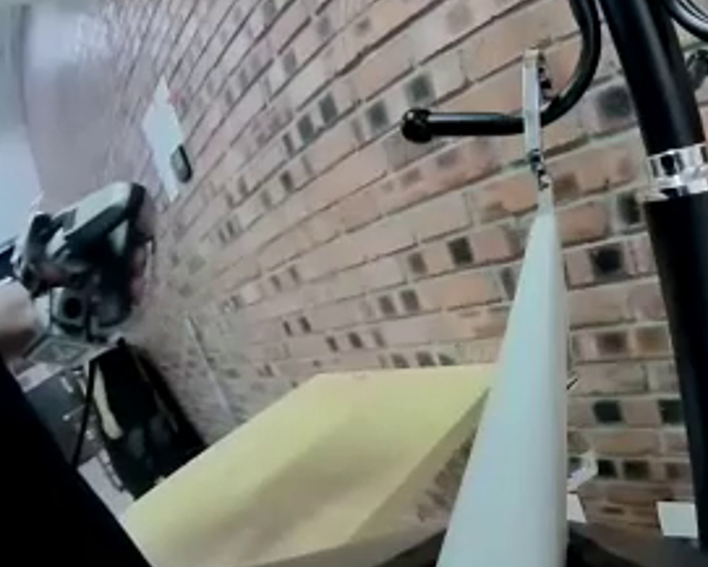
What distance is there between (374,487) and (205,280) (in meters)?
1.129

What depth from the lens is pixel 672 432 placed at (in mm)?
393

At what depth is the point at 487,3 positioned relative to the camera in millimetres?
413

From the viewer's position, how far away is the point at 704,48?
251 millimetres

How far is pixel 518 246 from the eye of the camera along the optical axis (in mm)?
495

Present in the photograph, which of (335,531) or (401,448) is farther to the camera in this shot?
(401,448)

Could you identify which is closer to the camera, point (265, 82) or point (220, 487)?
point (220, 487)

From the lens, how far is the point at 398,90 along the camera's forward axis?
55.7 centimetres

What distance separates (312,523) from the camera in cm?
41.3

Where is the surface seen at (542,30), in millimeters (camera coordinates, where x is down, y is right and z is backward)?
(-296, 186, -375)

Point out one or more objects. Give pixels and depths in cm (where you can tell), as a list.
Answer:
- black coat rack [693,296]: 14.0 cm
- white clothes hanger [521,377]

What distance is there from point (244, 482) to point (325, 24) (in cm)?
73.0

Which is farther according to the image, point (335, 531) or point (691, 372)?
point (335, 531)

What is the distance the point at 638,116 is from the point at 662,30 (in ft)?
0.141

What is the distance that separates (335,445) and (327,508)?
0.158 metres

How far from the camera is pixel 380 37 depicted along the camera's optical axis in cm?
54.7

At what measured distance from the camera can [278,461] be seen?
2.071 ft

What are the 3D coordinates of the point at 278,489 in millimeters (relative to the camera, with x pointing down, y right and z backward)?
(280, -121, -530)
